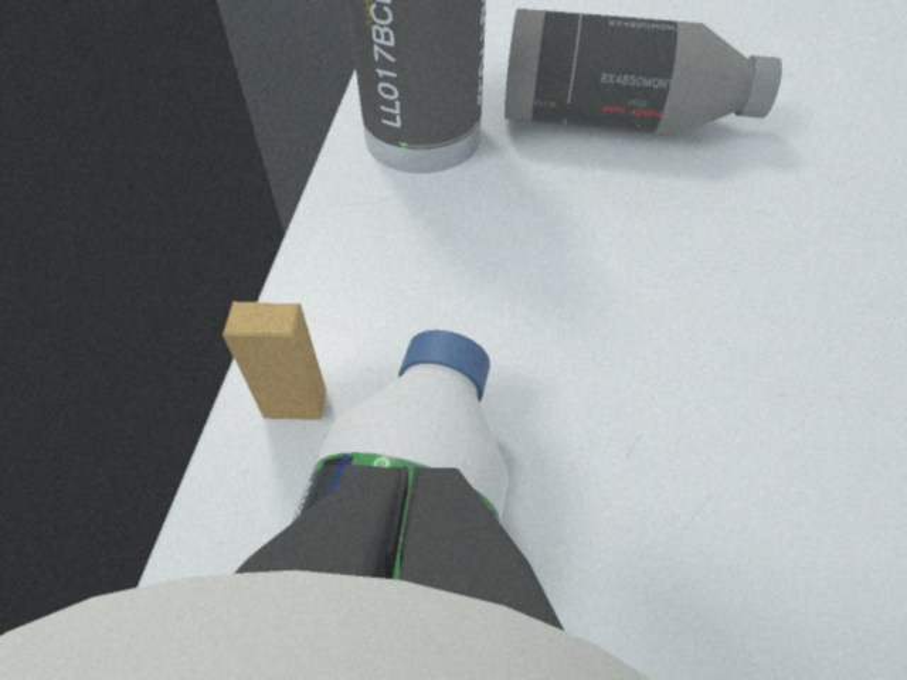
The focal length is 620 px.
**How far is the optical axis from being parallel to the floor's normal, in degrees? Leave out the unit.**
37

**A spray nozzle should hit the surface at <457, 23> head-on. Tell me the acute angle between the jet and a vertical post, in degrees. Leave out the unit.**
90

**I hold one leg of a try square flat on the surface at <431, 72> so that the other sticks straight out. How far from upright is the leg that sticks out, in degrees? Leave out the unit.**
90

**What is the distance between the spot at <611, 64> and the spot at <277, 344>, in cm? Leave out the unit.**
22.2

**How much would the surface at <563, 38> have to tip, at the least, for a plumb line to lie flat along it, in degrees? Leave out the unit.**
60

